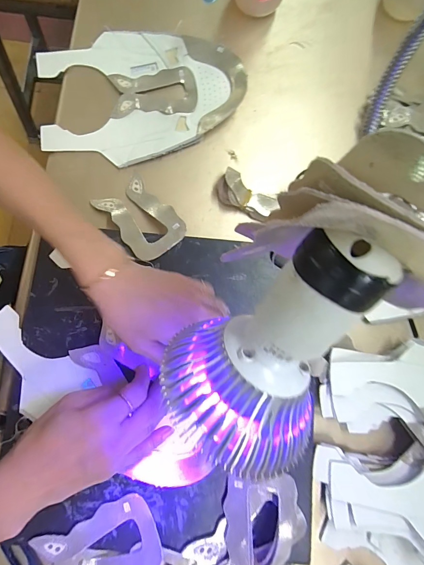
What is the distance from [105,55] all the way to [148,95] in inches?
3.00

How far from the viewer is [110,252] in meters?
0.270

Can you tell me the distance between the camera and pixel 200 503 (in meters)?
0.336

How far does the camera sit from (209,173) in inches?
15.35

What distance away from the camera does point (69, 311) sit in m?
0.331

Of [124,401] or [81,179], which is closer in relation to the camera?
[124,401]

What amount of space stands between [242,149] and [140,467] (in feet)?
1.199

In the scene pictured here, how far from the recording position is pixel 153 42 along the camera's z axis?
38.3 cm

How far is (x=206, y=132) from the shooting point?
0.387 meters

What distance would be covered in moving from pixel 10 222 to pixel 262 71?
1063mm

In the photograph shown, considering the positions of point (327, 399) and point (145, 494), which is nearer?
point (145, 494)

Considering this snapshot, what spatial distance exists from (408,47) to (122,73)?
326mm

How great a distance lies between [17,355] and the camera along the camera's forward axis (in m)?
0.318

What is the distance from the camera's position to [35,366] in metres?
0.319

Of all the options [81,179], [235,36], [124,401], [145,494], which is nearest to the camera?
[124,401]

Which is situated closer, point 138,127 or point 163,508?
point 163,508

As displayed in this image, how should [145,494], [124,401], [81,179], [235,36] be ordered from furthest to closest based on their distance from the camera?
[235,36], [81,179], [145,494], [124,401]

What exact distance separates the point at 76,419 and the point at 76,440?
0.048 ft

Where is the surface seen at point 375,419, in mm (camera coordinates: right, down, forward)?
(168, 140, 387)

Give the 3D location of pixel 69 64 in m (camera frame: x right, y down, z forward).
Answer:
(-0.183, -0.281, 0.371)

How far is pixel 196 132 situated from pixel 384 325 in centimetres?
32.0

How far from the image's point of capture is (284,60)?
42.1 cm

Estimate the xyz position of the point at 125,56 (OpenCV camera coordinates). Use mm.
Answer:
(-112, -291, 377)
